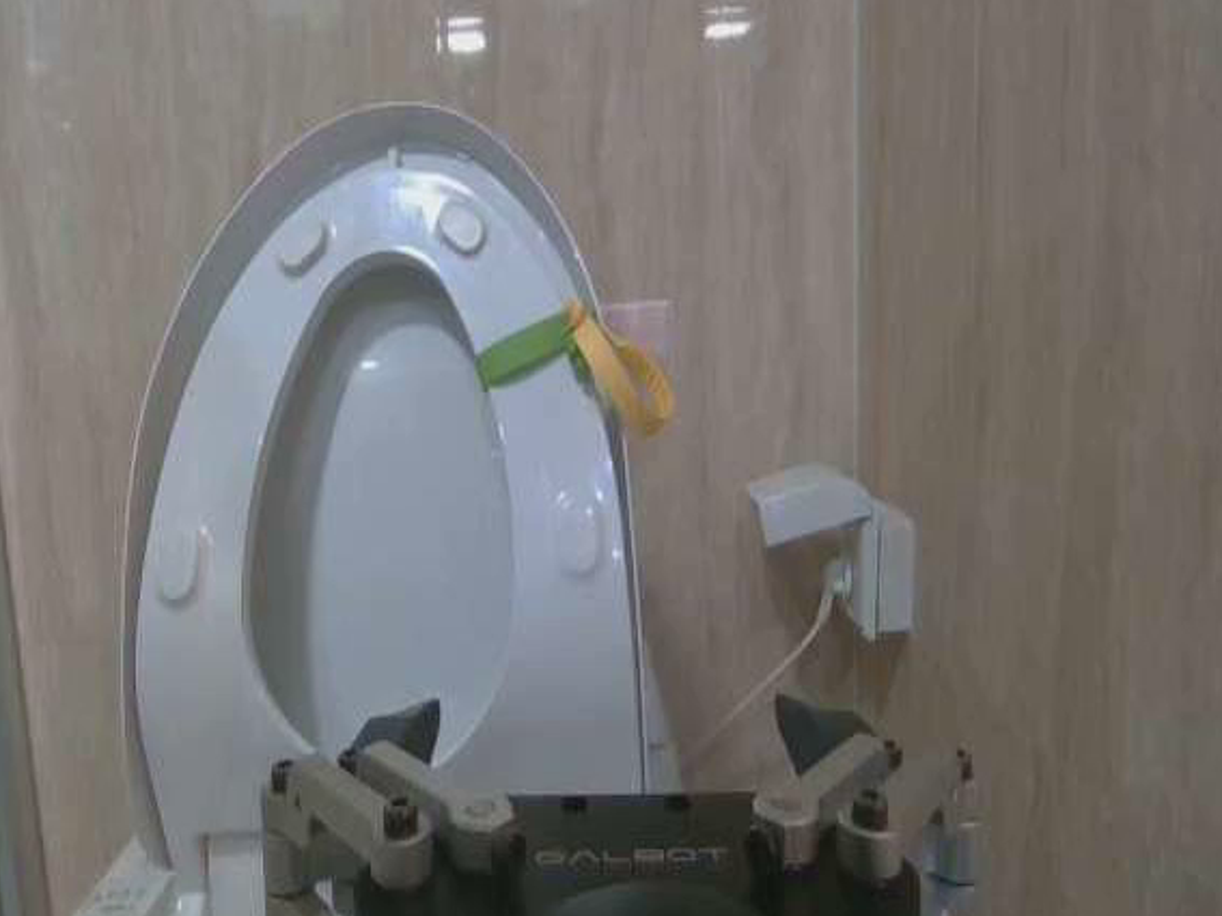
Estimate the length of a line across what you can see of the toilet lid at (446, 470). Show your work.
True span: about 38.4 cm
Edges: (131, 502), (620, 454)
Span in the image = sqrt((620 - 131)^2 + (502 - 454)^2) = 491 px
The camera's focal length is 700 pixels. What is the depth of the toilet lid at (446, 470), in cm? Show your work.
Depth = focal length * true span / span in the image = 700 * 38.4 / 491 = 54.7 cm
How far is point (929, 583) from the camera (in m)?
0.681
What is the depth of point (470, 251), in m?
0.556
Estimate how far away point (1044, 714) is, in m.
0.517
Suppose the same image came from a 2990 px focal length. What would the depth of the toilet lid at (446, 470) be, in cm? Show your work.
Depth = focal length * true span / span in the image = 2990 * 38.4 / 491 = 233.8 cm
